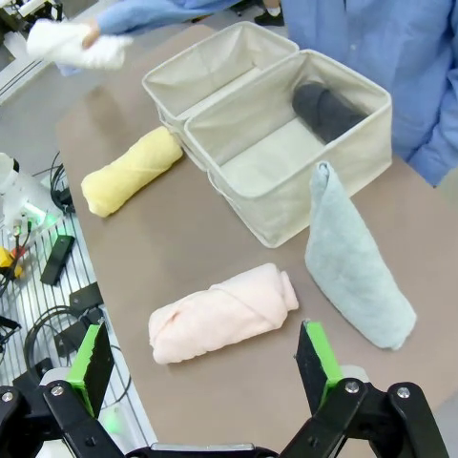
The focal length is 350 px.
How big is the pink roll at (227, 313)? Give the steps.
True span ≈ 21.2 cm
Endpoints: (151, 344), (292, 287)
Span in the image = √((292 - 151)² + (344 - 287)²) = 152 px
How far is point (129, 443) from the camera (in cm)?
61.6
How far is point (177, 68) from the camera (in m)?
0.705
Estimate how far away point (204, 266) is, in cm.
58.1
